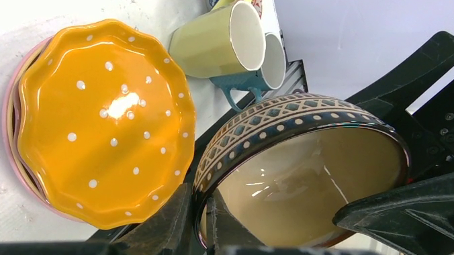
**Question:** Of the pale-yellow mug at [217, 45] and the blue mug at [261, 80], which is nearer to your fingertips?
**Answer:** The pale-yellow mug.

**Question:** Lateral shift needed to align the end effector with the orange plate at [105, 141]? Roughly is fine.
**Answer:** Left 0.10 m.

**Question:** Given the gripper's current pointing direction, how far ahead of the fingertips is the orange plate? Roughly is fine.
**Answer:** 0.11 m.

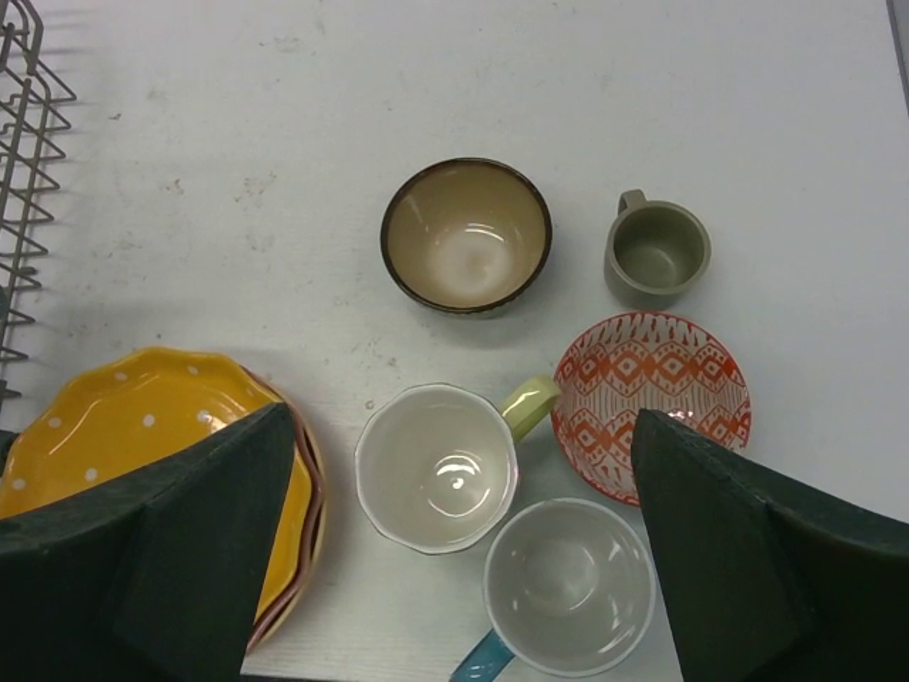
**Question:** Lateral shift needed to align the end effector with the orange dotted plate at [148, 404]? Roughly is fine.
**Answer:** Left 0.20 m.

**Question:** Given the gripper's current pointing direction, how far ahead of the fingertips is the orange dotted plate at [148, 404]? Roughly is fine.
**Answer:** 0.14 m.

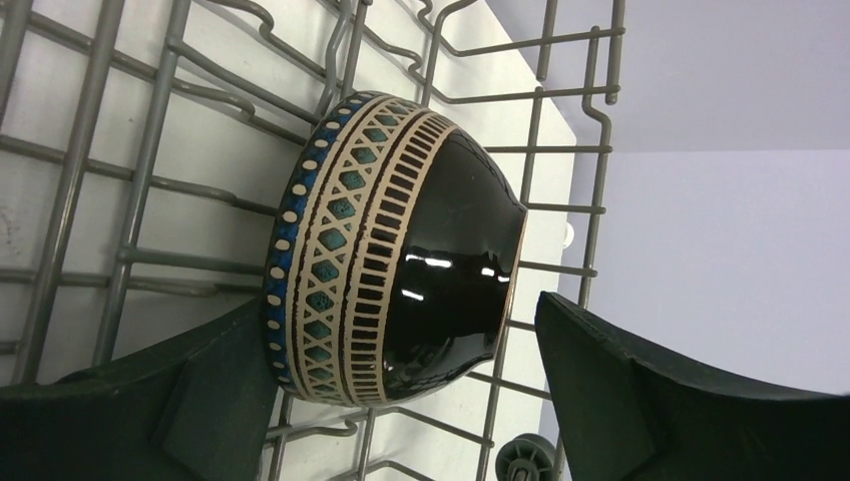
**Question:** Lateral shift needed to align the end effector with the dish rack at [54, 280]? Roughly is fine.
**Answer:** Left 0.09 m.

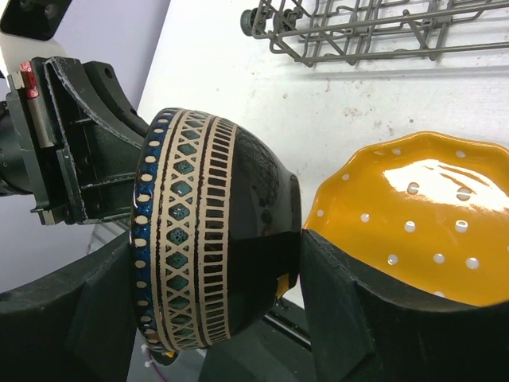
**Question:** Lateral shift needed to align the end effector with the scalloped orange plate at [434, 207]? Roughly is fine.
**Answer:** Right 0.16 m.

